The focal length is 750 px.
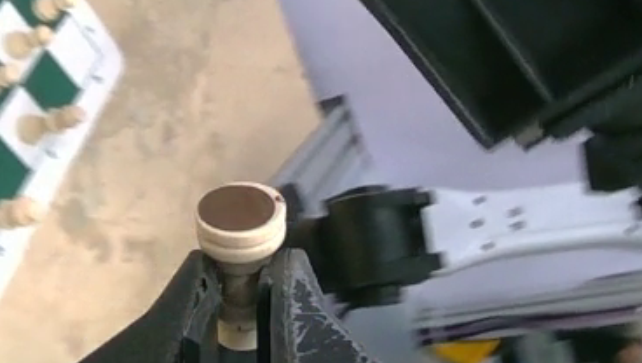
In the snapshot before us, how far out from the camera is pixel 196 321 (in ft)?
0.34

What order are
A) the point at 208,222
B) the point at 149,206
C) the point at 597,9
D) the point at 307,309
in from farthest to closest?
1. the point at 149,206
2. the point at 597,9
3. the point at 208,222
4. the point at 307,309

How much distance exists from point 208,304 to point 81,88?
0.40m

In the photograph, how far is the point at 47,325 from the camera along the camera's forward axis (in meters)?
0.42

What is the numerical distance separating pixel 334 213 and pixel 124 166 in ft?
0.52

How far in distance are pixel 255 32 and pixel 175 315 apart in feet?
2.11

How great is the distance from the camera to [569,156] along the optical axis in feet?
2.67

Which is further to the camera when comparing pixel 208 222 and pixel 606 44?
pixel 606 44

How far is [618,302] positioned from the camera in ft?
2.72

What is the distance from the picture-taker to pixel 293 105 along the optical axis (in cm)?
77.0

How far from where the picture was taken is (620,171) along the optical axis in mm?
296

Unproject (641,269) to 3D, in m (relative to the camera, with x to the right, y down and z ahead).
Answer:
(0.345, 0.094, 0.827)

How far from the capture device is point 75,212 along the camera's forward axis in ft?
1.50

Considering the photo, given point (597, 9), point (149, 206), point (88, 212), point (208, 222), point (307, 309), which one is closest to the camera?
point (307, 309)

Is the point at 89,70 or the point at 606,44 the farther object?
the point at 89,70

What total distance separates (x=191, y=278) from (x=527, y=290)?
2.668 ft

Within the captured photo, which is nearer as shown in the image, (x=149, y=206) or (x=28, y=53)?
(x=28, y=53)

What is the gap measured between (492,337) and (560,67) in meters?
0.73

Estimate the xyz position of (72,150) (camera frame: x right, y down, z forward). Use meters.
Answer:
(-0.156, -0.019, 0.464)

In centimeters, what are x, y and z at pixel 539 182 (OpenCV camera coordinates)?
(24.2, 0.0, 84.2)

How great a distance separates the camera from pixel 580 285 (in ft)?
2.81

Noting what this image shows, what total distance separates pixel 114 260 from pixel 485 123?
1.047 ft

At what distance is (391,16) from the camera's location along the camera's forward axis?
203mm
